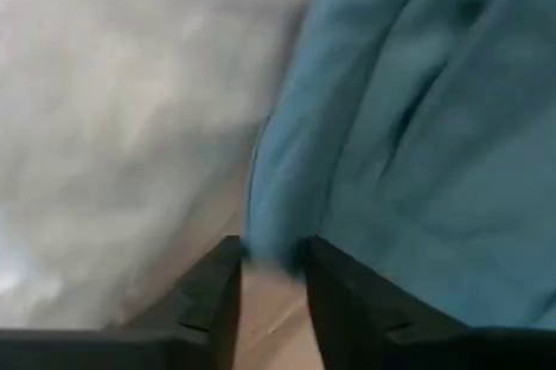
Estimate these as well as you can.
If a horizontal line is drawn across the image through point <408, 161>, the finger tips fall below it.
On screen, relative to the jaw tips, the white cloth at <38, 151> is higher.
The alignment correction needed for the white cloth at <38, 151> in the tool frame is 0.074m to the left and 0.026m up.
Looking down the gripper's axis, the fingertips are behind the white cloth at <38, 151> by 0.020m.
